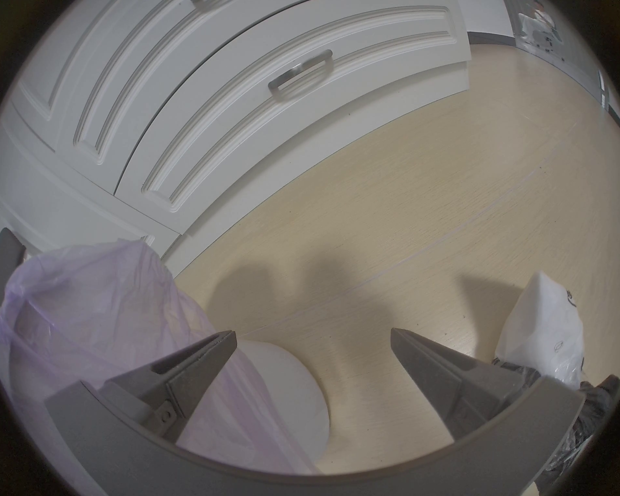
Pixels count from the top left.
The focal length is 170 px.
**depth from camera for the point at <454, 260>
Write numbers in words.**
one hundred forty-four millimetres

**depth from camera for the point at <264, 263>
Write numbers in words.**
two hundred eighty-two millimetres

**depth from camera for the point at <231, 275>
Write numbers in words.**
three hundred fourteen millimetres

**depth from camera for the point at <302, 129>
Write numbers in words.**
two hundred fifty-six millimetres

